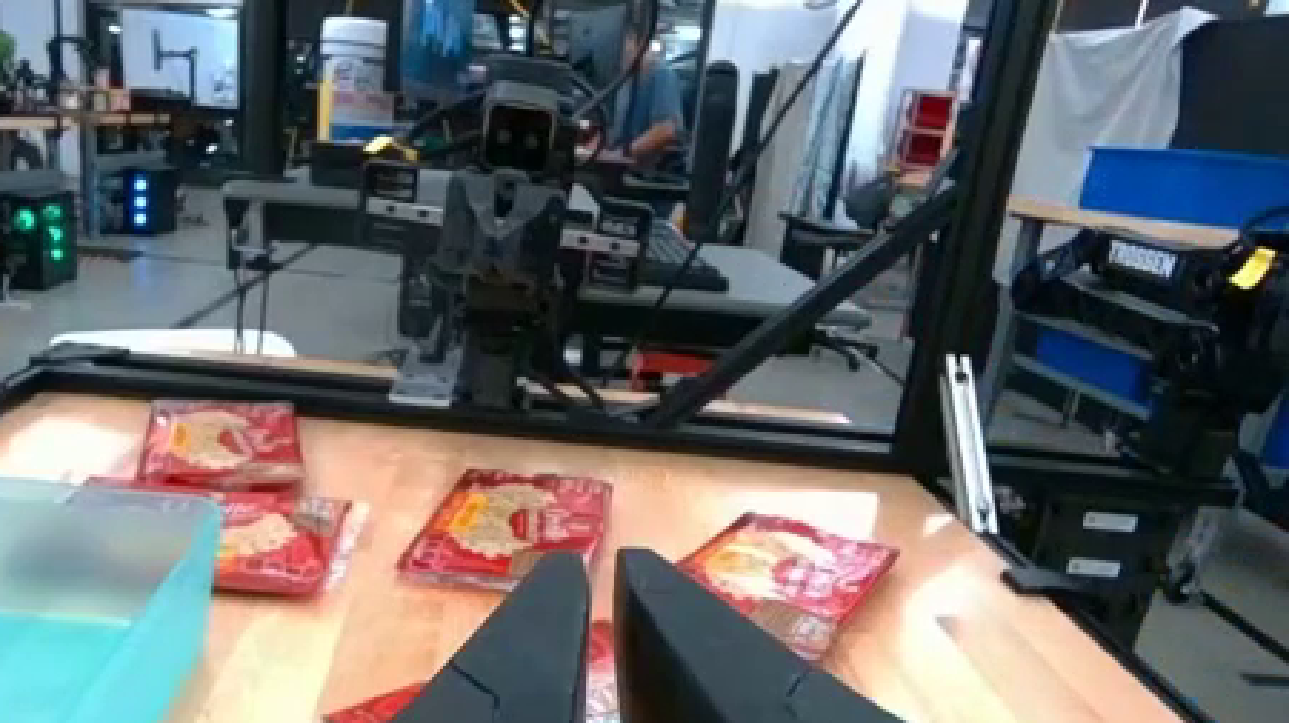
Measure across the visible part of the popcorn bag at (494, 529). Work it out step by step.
Real size: about 10.5 cm
Endpoints: (430, 523), (601, 539)
Size in pixels = sqrt((601 - 430)^2 + (539 - 523)^2) = 172 px
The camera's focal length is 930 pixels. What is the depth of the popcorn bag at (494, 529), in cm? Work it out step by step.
Depth = focal length * real size / size in pixels = 930 * 10.5 / 172 = 56.8 cm
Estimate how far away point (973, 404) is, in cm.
72.7
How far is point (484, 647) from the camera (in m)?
0.08
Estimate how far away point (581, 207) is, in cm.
63.1
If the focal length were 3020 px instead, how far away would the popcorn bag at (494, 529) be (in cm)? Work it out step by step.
Depth = focal length * real size / size in pixels = 3020 * 10.5 / 172 = 184.4 cm
